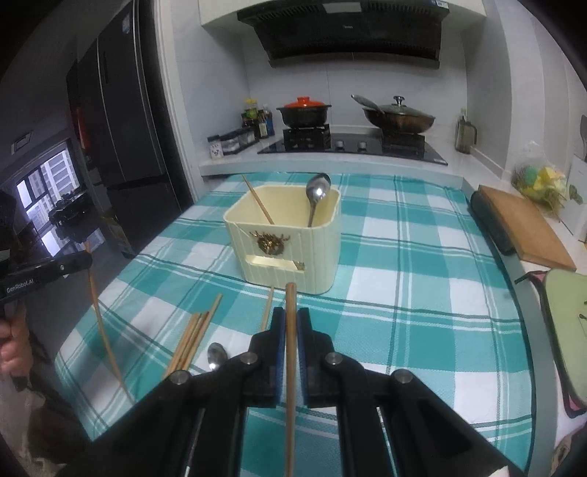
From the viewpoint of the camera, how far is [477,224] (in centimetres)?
42.9

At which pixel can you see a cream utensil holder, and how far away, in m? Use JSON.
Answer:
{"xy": [284, 240], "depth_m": 0.290}

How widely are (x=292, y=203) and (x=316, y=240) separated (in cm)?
13.6

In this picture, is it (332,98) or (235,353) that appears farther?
(332,98)

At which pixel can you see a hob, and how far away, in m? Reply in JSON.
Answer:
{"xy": [352, 145], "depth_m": 0.811}

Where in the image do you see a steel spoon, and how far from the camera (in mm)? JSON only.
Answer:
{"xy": [317, 195], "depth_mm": 349}

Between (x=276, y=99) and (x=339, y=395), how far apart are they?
1.384m

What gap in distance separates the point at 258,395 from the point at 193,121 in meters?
1.004

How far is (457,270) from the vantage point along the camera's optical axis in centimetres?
33.0

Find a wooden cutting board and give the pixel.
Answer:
[521,228]

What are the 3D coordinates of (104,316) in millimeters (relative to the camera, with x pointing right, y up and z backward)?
(-385, -130, -338)

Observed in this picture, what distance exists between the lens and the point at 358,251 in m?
0.410

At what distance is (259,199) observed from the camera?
37.6 centimetres

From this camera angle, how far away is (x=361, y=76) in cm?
85.3

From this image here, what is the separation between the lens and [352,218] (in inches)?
19.58

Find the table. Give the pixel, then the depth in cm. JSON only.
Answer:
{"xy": [422, 294], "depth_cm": 31.0}

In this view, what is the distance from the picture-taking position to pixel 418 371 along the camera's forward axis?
219 mm

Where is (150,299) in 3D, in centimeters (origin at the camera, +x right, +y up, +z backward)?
(-26.9, -8.8, -37.0)

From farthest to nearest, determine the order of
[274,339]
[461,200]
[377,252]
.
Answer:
[461,200] > [377,252] > [274,339]

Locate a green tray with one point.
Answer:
(569,323)

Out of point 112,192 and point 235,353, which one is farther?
point 112,192

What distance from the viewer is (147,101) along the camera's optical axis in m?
0.651

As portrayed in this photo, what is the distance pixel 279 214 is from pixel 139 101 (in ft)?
3.005
